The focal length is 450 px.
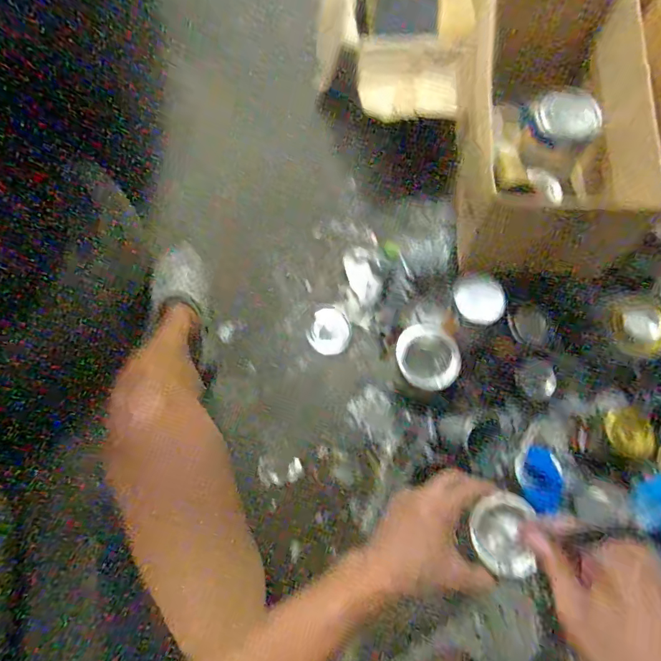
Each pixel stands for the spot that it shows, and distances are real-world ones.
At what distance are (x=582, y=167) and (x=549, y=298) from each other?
227 millimetres

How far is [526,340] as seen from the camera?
826 millimetres

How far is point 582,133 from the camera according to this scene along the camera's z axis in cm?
75.2

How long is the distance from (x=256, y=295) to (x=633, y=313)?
0.71m

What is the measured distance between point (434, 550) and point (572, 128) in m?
0.71

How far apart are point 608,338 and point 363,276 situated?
0.46 metres

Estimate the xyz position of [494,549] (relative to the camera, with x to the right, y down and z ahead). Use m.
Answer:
(0.174, 0.232, 0.473)

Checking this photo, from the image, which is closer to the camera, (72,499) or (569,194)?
(72,499)

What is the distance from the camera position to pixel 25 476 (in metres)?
0.32

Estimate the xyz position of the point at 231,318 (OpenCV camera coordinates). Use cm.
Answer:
(-21.3, -2.5, 96.3)

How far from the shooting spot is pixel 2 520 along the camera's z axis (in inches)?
11.73

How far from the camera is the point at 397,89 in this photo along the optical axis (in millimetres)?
911

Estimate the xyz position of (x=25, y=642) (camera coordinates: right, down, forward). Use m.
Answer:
(-0.204, 0.209, 0.300)

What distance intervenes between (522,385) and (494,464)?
152 millimetres

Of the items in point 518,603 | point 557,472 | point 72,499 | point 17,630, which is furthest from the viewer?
point 557,472

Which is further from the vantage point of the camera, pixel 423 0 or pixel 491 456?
pixel 423 0

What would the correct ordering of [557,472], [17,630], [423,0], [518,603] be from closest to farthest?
[17,630] < [518,603] < [557,472] < [423,0]

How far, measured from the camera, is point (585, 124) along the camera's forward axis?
0.74m

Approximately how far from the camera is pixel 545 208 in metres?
0.79

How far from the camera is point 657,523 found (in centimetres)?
68.9

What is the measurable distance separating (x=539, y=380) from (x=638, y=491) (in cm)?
22.3

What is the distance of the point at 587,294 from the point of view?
2.587ft

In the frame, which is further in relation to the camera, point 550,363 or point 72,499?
point 550,363
